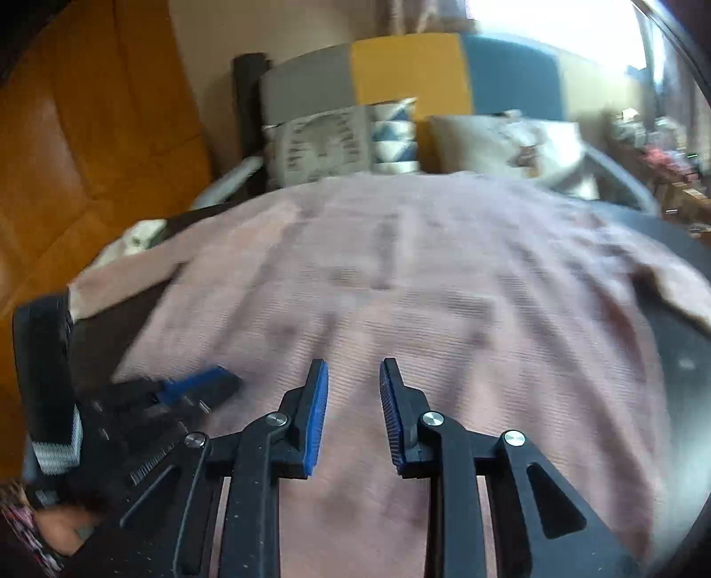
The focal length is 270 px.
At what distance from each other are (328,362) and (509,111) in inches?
35.37

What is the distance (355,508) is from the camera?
99 mm

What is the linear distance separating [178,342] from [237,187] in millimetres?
766

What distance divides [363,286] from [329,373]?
7.8cm

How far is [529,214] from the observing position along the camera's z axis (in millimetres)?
248

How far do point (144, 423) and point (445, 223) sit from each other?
0.288 metres

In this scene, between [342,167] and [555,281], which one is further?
[342,167]

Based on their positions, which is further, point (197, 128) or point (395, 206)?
point (197, 128)

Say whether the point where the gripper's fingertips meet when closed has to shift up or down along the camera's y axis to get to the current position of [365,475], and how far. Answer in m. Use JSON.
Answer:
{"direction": "down", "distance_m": 0.047}

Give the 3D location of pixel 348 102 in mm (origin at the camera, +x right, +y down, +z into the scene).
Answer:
(-8, -651, 739)

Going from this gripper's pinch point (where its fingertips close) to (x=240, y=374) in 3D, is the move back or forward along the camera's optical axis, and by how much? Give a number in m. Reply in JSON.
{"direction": "forward", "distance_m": 0.040}

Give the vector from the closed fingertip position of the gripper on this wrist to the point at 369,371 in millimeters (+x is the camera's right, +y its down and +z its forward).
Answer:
(10, 4, 22)

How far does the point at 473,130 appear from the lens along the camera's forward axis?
595 mm

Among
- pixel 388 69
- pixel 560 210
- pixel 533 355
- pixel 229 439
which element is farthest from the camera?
pixel 388 69

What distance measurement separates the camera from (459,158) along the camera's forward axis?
63.2 centimetres

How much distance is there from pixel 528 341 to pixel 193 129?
5.150 ft

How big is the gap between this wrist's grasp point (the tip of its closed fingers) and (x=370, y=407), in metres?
0.023

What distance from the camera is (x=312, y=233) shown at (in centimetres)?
28.9

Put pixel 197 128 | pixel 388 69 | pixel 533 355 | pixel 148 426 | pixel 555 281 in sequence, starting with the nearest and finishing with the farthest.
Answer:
pixel 148 426, pixel 533 355, pixel 555 281, pixel 388 69, pixel 197 128

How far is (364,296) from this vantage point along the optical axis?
0.198 m

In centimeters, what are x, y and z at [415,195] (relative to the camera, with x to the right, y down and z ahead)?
(7.9, -12.7, 31.4)

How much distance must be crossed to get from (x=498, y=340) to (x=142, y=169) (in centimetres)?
135.8

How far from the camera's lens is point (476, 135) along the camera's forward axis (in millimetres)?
593

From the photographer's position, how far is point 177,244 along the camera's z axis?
1.145 ft

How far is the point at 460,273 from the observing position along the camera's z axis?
0.201 metres

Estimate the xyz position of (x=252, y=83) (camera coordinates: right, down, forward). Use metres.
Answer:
(-0.398, -0.871, 0.805)
